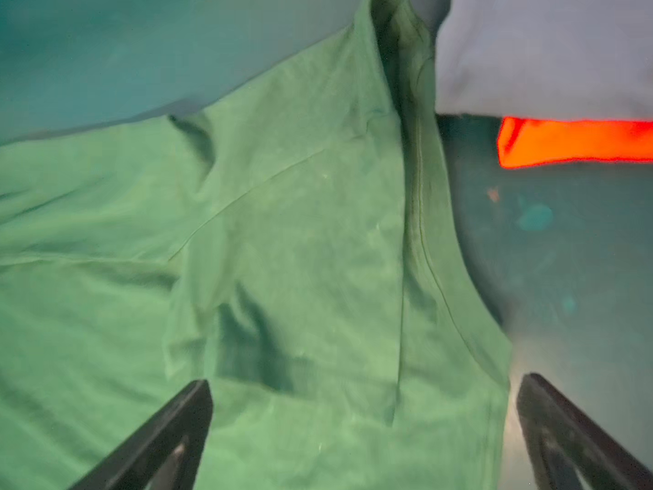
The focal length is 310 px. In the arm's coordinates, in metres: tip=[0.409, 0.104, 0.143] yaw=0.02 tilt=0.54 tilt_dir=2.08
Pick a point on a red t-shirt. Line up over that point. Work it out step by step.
Red t-shirt: pixel (624, 145)
Spot straight below the gripper: (398, 298)
Gap right in the image ≈ 0.117 m
Gap up in the image ≈ 0.086 m
Image right, in the arm's axes = (cos(yaw), sin(yaw)) = (cos(0.02), sin(0.02)) = (1.000, 0.020)
Image up, in the arm's axes = (-sin(yaw), cos(yaw)) = (-0.020, 1.000)
Move = gap right * image right + gap up * image up = 0.117 * (1.000, 0.020) + 0.086 * (-0.020, 1.000) = (0.115, 0.088) m
Target = tip + move = (0.409, 0.104) + (0.115, 0.088) = (0.524, 0.192) m
Distance to move = sqrt(0.115^2 + 0.088^2) = 0.145 m
Already lined up (within 0.02 m)? 0.145 >= 0.02, so no
